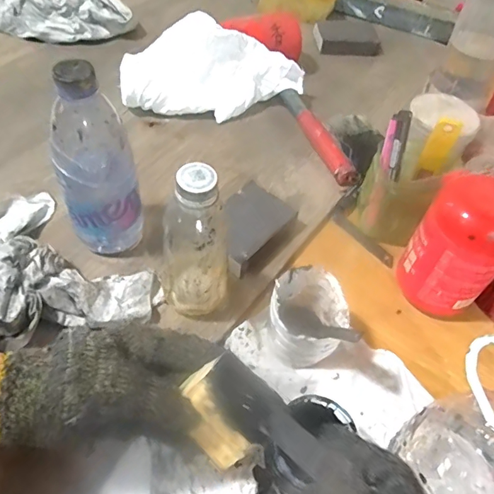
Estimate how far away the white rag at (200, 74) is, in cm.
63.5
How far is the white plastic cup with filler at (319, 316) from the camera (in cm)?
41.6
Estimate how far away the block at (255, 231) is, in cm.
48.8
